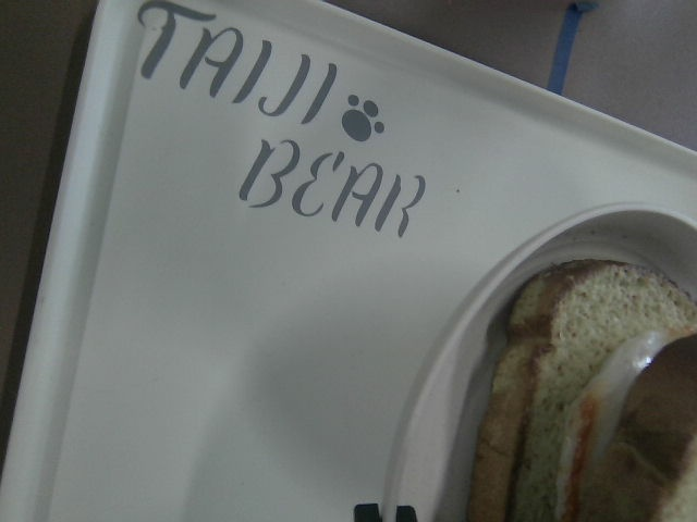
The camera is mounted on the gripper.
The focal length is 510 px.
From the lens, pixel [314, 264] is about 21.8 cm away.
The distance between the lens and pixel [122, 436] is 19.1 cm.
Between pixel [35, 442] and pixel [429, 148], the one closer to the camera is pixel [35, 442].
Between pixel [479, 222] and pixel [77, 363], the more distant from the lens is pixel [479, 222].
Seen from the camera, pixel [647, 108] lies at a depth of 29.0 cm.
